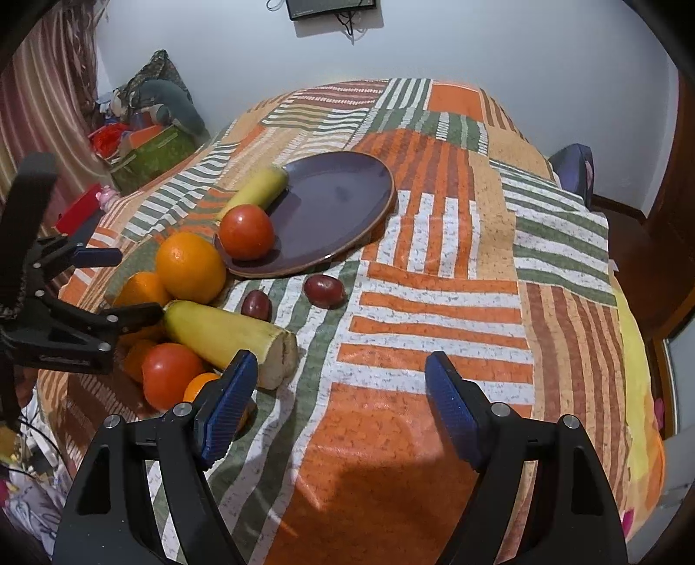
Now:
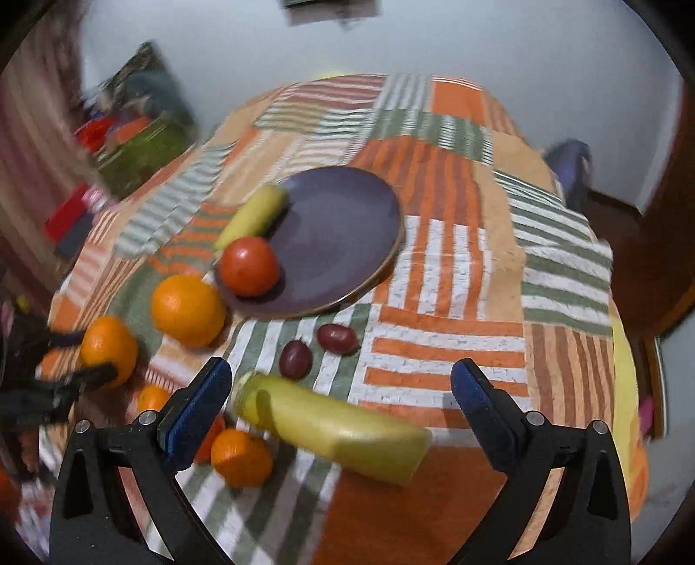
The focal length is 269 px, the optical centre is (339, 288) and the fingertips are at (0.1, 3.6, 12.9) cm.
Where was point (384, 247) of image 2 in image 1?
[374, 211]
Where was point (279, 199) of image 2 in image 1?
[279, 179]
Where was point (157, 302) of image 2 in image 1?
[164, 257]
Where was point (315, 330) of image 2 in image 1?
[304, 284]
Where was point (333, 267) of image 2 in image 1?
[325, 232]
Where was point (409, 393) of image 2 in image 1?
[396, 338]
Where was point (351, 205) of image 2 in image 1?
[346, 182]
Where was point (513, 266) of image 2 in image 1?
[503, 228]
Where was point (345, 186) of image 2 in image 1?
[341, 167]
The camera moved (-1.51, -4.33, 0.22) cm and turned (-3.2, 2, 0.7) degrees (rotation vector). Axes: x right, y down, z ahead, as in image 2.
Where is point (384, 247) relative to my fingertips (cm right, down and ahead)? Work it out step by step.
Match in image 1: (374, 211)
Lens distortion: small
Without the rotation = (374, 211) rotated by (3.2, -2, -0.7) degrees = (364, 194)
Parallax in y = 194 - 247 = -53 px
Pixels from centre = 194 - 288 = -94 px
Depth = (focal length * move down - pixels from centre * move ahead) / parallax = (269 * (-4.33) - (-94) * 0.22) / (-53) = (-1164.77 - (-20.68)) / (-53) = -1144.09 / (-53) = 21.6 cm
Right of the camera = (x - centre x) * depth / focal length = (384 - 339) * 21.6 / 269 = 3.6 cm
Down from the camera = (y - centre y) * depth / focal length = (247 - 288) * 21.6 / 269 = -3.3 cm
Offset = (right, down, depth) - fingertips = (3.6, -3.3, 21.6) - (0.1, 3.6, 12.9) = (3.5, -6.9, 8.7) cm
Between the fingers? no
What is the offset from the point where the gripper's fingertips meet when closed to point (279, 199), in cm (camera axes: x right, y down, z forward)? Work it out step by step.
Match in image 1: (279, 179)
Lens distortion: too large to triangulate
Depth: about 26.9 cm
Right of the camera: about -6.4 cm
Down from the camera: about -9.5 cm
Offset = (right, down, depth) - fingertips = (-6.4, -9.5, 26.9) - (0.1, 3.6, 12.9) = (-6.5, -13.1, 14.0) cm
Between the fingers? no
